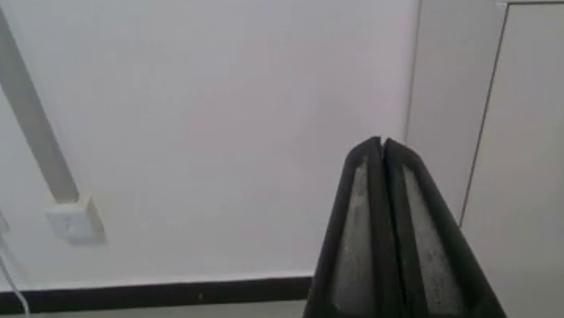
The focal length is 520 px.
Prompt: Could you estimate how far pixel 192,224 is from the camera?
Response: approximately 105.1 cm

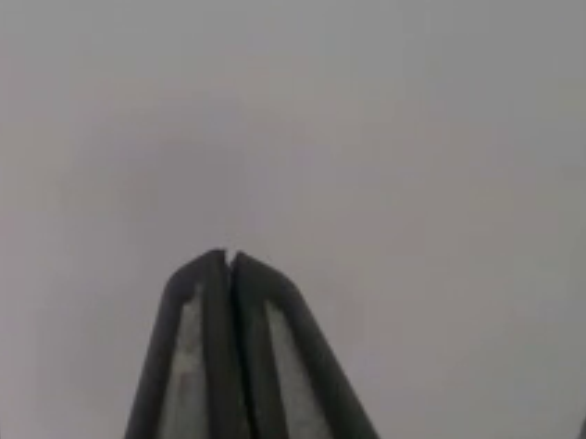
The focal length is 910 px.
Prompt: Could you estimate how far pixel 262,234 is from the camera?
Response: approximately 30.4 cm

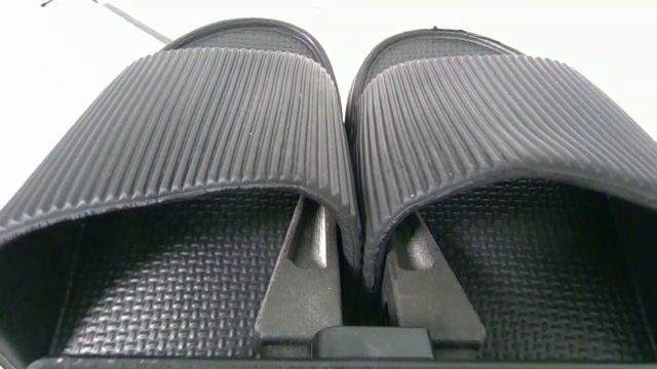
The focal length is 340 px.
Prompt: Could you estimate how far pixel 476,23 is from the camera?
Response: approximately 33.7 cm

